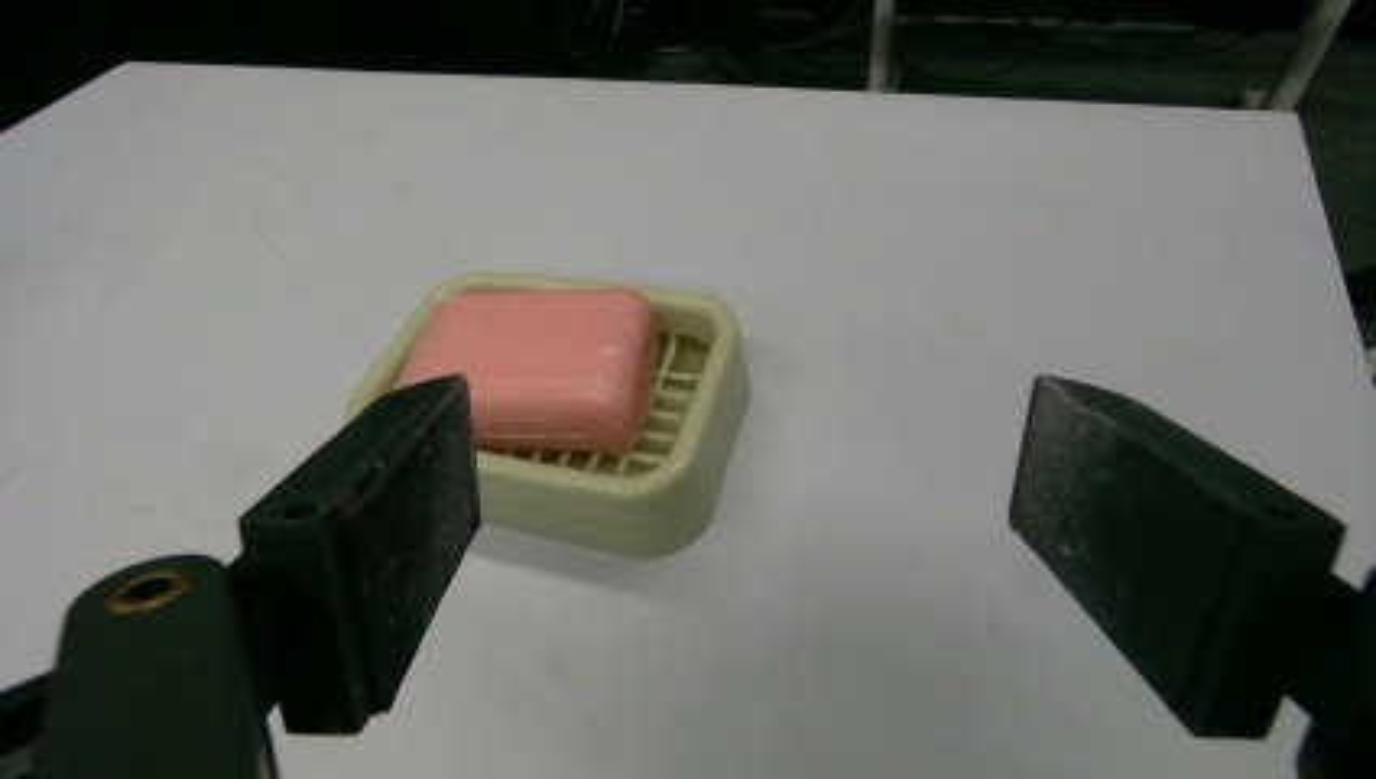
What distance separates the pink soap bar from the camera?
Around 0.218 m
What's the spatial distance between the pink soap bar @ (553, 348) and the soap dish @ (627, 504)?
Around 0.055 m
